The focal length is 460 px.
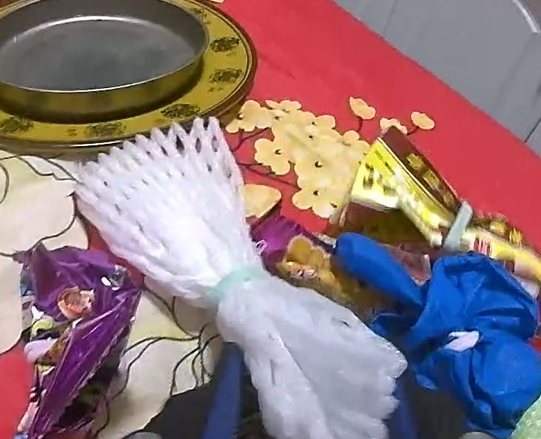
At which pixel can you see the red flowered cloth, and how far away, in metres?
(328, 47), 0.311 metres

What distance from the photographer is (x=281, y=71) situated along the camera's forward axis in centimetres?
27.5

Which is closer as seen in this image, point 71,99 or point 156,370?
point 156,370

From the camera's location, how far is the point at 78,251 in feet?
0.441

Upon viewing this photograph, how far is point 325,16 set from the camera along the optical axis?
13.85 inches

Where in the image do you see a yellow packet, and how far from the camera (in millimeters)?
(404, 183), 194 millimeters

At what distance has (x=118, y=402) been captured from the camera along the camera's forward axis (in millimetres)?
127

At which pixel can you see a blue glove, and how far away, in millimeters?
(472, 333), 141 millimeters

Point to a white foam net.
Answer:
(230, 266)

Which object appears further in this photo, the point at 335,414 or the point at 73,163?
the point at 73,163

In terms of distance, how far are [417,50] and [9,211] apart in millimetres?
885

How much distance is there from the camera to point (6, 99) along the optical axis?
0.197 m

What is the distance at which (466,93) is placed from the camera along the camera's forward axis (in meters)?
0.805

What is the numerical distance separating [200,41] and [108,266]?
0.172m

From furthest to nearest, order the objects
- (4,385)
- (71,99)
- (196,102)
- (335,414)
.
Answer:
(196,102) → (71,99) → (4,385) → (335,414)

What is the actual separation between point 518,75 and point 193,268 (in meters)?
0.766

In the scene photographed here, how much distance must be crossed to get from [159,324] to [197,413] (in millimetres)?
68

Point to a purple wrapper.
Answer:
(72, 326)

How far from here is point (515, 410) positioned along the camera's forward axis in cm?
12.8

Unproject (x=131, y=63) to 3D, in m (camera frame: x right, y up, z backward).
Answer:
(-0.081, 0.090, -0.249)

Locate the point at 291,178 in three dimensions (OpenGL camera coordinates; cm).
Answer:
(1.0, 2.0, -21.9)

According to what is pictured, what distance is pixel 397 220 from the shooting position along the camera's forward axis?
0.183m
